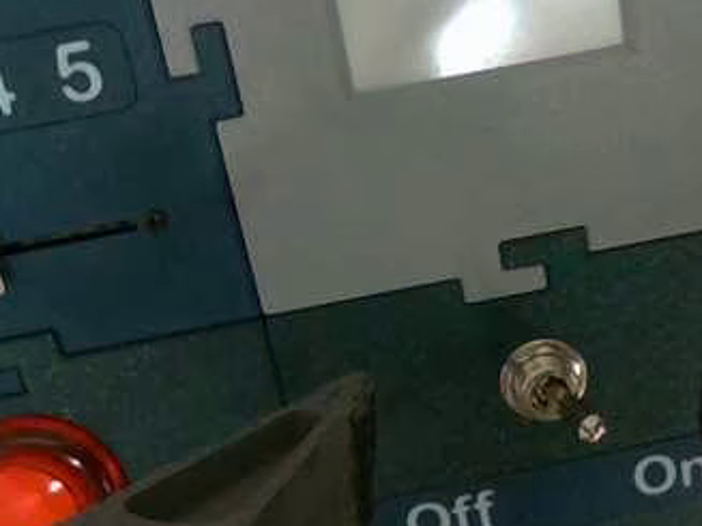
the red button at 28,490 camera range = 18.2 centimeters
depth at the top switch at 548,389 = 17.9 centimeters
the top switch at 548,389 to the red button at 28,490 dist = 9.9 centimeters
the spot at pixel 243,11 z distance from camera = 16.3 centimeters
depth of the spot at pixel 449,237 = 17.4 centimeters
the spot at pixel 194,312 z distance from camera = 18.0 centimeters
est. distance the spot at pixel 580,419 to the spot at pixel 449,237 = 4.7 centimeters
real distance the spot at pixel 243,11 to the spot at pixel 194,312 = 5.6 centimeters
